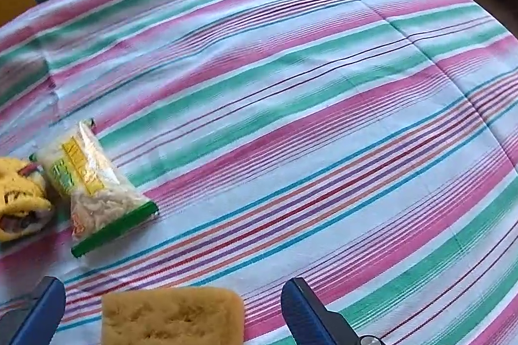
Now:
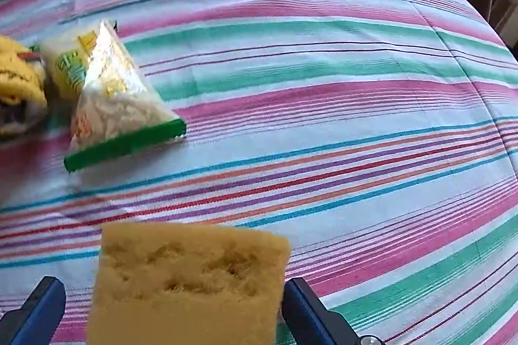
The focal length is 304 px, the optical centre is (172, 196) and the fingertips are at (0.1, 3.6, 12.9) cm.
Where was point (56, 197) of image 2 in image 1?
[72, 277]
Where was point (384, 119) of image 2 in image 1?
[337, 144]
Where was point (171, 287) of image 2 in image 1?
[148, 336]
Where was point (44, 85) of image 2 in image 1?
[45, 190]
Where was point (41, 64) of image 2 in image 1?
[39, 172]
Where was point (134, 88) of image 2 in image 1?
[110, 184]
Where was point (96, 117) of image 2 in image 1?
[86, 214]
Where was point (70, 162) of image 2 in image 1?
[76, 250]
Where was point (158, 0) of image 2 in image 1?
[124, 86]
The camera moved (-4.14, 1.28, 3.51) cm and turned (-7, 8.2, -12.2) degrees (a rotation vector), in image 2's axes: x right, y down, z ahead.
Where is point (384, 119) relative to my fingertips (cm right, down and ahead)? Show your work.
Match in image 1: (337, 144)
Lens distortion: too large to triangulate
Depth: about 14.5 cm
Right of the camera: about 12.7 cm
Down from the camera: about -4.6 cm
Offset = (right, down, depth) - fingertips = (12.7, -4.6, 14.5) - (0.1, 3.6, 12.9) = (12.6, -8.2, 1.6) cm
Between the fingers? no
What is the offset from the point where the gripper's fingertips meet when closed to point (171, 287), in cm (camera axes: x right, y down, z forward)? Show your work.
Match in image 1: (148, 336)
Lens distortion: too large to triangulate
Depth: about 9.7 cm
Right of the camera = (x - centre x) * depth / focal length = (171 - 172) * 9.7 / 304 = 0.0 cm
Down from the camera = (y - centre y) * depth / focal length = (287 - 196) * 9.7 / 304 = 2.9 cm
Offset = (right, down, depth) - fingertips = (0.0, 2.9, 9.7) - (0.1, 3.6, 12.9) = (-0.1, -0.7, -3.2) cm
Between the fingers? maybe
